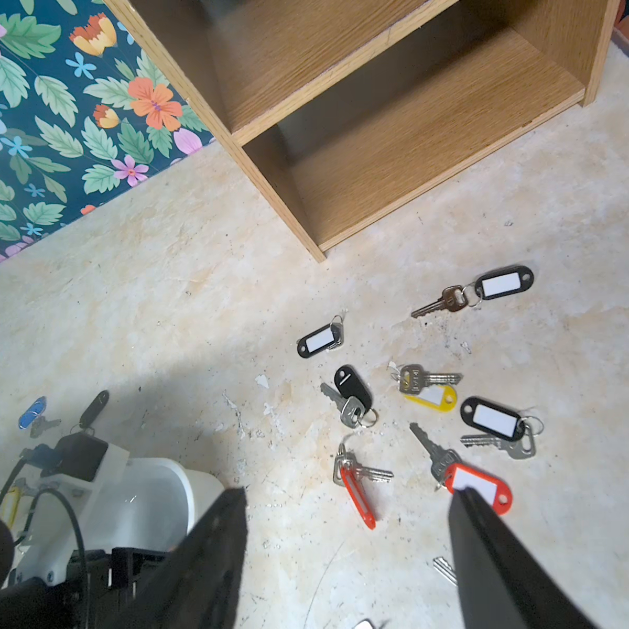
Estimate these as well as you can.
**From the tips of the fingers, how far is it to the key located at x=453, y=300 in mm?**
262

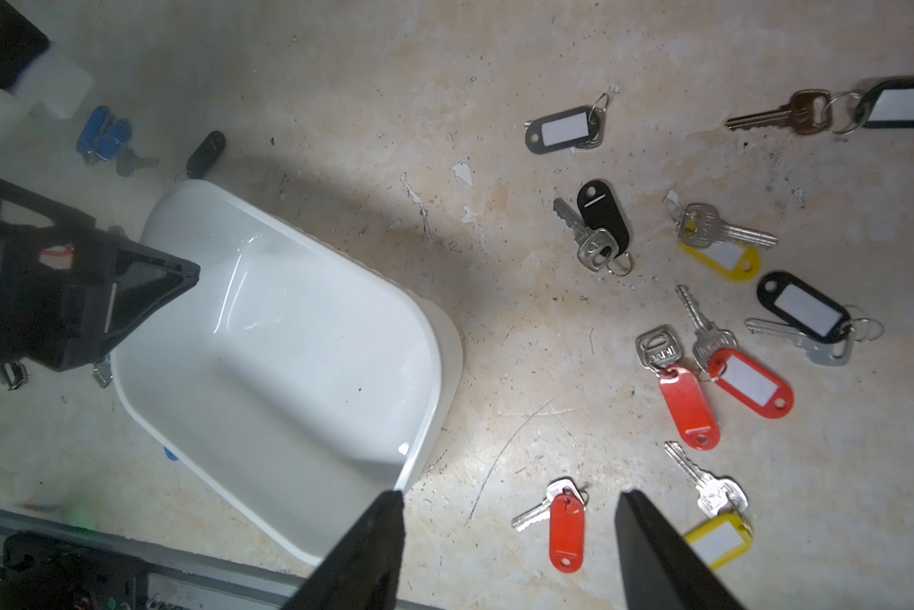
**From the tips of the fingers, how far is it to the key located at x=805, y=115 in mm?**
254

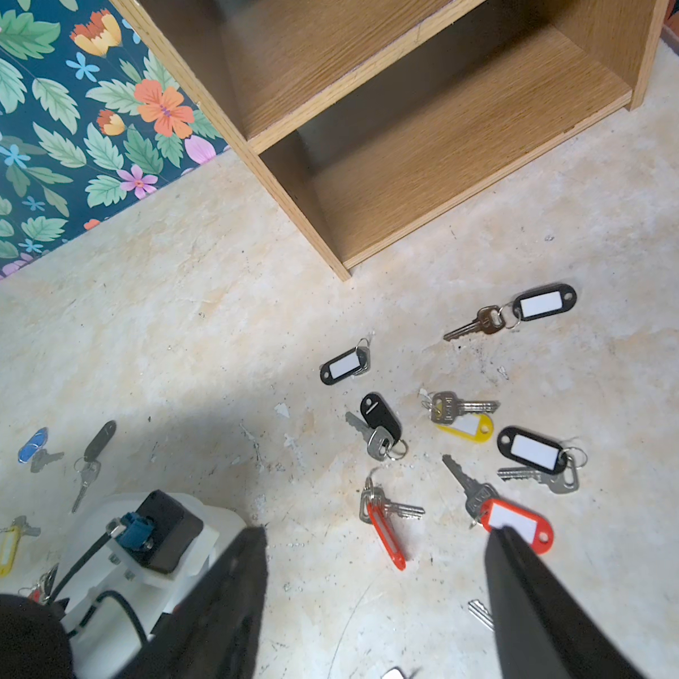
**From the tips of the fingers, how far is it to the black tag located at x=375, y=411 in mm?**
238

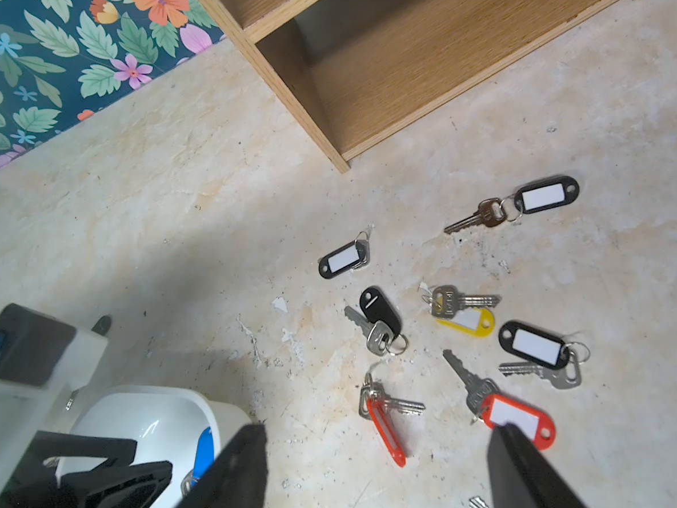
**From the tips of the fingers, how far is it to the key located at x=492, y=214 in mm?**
259

